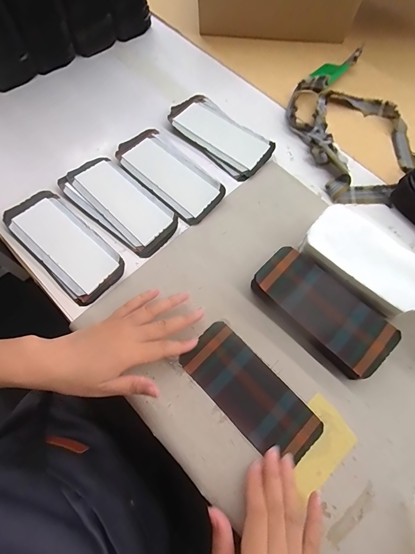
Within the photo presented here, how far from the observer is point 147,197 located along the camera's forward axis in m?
0.446

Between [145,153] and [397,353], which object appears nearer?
[397,353]

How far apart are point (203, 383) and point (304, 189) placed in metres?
0.307

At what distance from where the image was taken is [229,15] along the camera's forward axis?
1.775 feet

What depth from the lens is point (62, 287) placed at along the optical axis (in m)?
0.394

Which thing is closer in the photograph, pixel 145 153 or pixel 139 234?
pixel 139 234

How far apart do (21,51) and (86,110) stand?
0.406ft

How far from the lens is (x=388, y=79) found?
54.4 cm

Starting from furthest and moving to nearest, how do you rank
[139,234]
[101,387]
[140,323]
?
[139,234]
[140,323]
[101,387]

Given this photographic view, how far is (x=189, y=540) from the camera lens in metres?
0.411

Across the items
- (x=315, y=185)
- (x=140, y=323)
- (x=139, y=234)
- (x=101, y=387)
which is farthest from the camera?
(x=315, y=185)

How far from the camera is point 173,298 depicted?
1.220 feet

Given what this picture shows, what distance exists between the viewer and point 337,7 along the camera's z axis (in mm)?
525

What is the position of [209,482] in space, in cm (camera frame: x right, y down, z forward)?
(0.2, 20.8, 32.2)

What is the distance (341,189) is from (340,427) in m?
0.310

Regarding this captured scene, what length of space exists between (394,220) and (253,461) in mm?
365

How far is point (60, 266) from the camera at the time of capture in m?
0.396

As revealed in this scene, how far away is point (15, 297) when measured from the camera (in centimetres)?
109.2

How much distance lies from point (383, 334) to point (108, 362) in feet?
0.988

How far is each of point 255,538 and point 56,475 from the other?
23.6cm

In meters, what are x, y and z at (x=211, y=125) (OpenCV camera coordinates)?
(0.007, -0.236, 0.495)

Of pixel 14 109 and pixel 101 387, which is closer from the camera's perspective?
pixel 101 387

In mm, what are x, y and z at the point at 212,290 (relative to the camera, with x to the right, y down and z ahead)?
(6, 17, 405)
